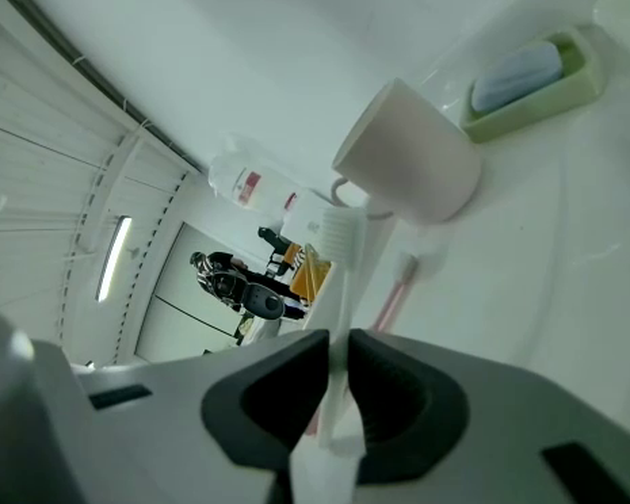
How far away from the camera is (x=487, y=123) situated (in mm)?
108

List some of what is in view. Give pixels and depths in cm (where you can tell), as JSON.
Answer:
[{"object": "cup", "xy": [411, 153], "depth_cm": 10.3}, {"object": "toothbrush", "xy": [340, 248]}]

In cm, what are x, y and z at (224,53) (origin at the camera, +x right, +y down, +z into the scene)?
(-22.5, -44.6, 32.7)

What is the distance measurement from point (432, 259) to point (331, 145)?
1.644ft

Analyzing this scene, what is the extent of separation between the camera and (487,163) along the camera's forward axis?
0.115m

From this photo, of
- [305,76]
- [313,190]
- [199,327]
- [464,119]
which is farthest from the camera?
[199,327]

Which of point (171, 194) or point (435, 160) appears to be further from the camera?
point (171, 194)

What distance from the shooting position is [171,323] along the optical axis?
4.208m

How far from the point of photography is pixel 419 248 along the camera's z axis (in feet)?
0.502

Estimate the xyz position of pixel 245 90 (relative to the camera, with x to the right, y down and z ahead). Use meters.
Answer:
(-0.202, -0.436, 0.449)

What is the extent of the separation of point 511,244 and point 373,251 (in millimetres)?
136

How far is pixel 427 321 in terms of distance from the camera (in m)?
0.119

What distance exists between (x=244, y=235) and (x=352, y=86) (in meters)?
4.176

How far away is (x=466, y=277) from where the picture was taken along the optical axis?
105 millimetres

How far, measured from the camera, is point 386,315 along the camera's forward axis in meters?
0.156

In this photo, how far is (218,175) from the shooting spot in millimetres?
1014

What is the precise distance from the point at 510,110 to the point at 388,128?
0.103 meters

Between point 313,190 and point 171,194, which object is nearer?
point 313,190
